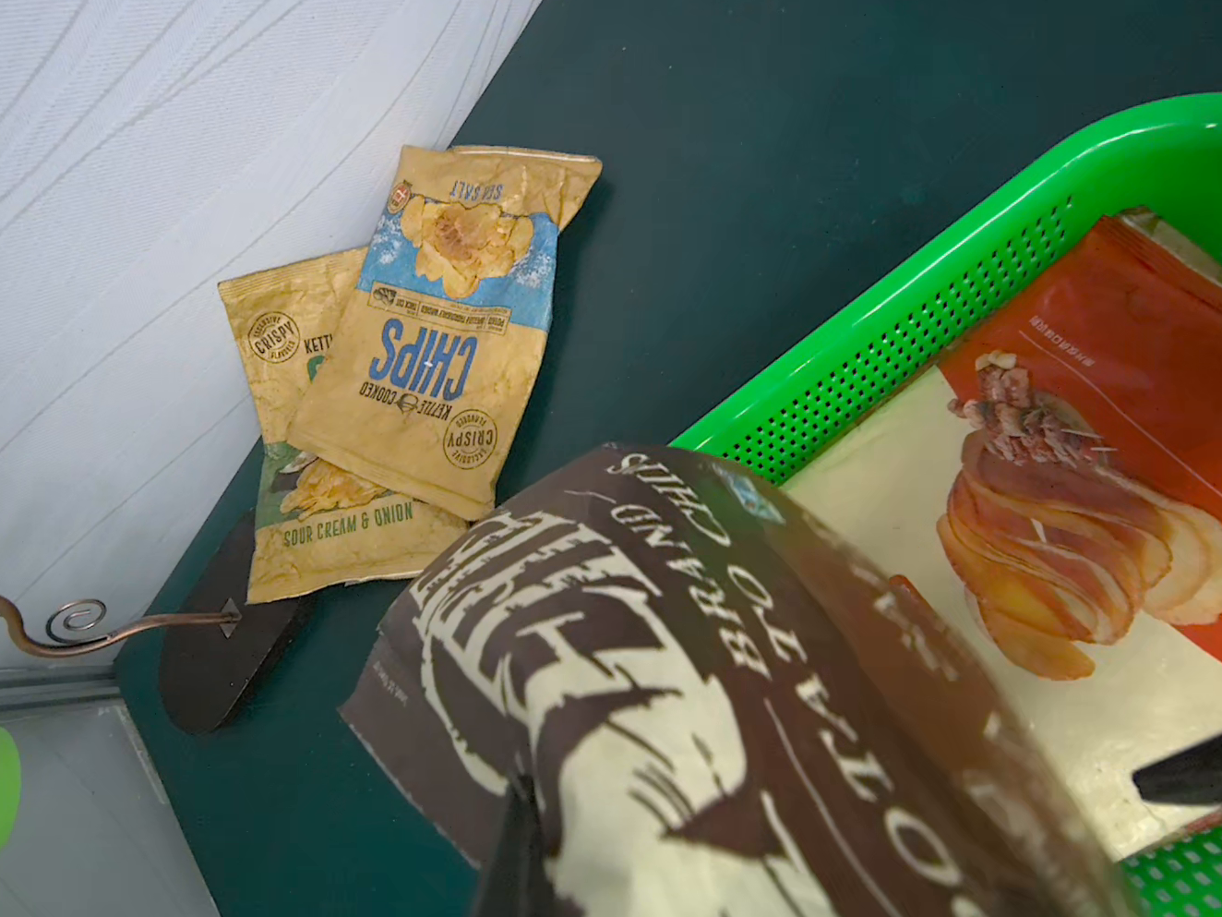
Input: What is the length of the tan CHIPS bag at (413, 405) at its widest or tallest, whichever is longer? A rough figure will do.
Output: 10 inches, roughly.
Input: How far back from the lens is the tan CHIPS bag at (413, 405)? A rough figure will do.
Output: Roughly 19 inches from the viewpoint.
